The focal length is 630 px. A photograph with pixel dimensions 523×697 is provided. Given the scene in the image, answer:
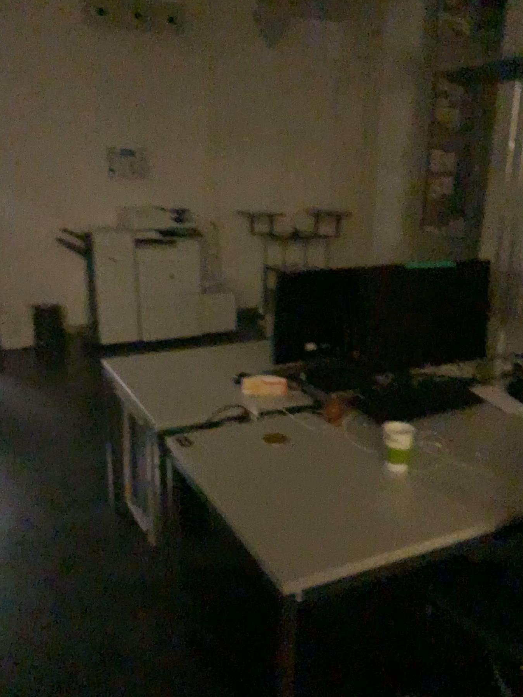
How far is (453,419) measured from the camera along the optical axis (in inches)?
83.4

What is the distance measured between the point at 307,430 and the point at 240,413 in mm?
271

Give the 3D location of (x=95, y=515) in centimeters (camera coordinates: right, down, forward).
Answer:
(-76, 76, 287)

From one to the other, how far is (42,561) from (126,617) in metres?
0.52

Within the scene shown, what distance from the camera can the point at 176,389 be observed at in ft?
7.95

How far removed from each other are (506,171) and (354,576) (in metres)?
2.98

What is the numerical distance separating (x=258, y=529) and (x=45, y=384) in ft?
12.0

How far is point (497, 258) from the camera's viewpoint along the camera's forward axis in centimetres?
365

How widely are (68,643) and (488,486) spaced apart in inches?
57.6

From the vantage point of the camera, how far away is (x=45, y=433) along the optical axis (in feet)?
12.2

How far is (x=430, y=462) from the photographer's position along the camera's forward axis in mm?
1811

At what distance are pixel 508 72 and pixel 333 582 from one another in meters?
1.92

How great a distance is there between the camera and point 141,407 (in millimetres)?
2372

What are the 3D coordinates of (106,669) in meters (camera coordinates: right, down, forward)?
(-0.49, 1.02, 2.00)

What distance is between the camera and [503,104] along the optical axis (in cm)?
362

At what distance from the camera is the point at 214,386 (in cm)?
241

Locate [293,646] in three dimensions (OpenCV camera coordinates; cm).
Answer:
(10, 95, 200)

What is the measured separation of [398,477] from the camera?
1721 mm
